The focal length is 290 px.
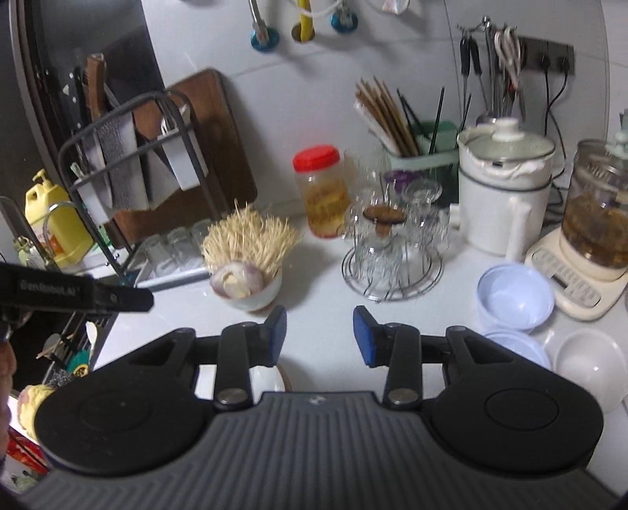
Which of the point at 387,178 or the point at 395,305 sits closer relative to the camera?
the point at 395,305

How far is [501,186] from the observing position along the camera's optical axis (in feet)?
1.175

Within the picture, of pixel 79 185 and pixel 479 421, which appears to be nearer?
pixel 479 421

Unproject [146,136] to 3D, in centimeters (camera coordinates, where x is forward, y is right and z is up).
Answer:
(42.6, -30.4, 18.6)

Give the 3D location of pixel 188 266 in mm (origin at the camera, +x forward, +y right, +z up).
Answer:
(600, -288, -57)

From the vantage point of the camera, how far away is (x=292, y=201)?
25.88 inches

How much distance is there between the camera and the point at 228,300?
16.07 inches

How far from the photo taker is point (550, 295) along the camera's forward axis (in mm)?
287

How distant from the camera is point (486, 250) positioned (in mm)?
442

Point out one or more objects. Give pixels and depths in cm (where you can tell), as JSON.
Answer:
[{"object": "white bowl", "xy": [593, 365]}, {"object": "small bowl", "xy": [260, 300], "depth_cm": 41.8}, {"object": "blue bowl", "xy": [514, 300], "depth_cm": 35.3}, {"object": "white dish", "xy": [267, 379]}, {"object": "blender", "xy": [589, 251]}]

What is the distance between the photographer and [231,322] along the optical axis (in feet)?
1.492

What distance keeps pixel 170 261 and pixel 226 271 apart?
300 millimetres

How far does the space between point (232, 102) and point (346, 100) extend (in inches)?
9.10

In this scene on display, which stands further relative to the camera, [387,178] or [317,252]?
[317,252]

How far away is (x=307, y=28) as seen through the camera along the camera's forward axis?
0.433 m

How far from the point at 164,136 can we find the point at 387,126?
0.378m

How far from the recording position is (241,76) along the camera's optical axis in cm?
49.6

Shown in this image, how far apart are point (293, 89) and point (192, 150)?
0.236 metres
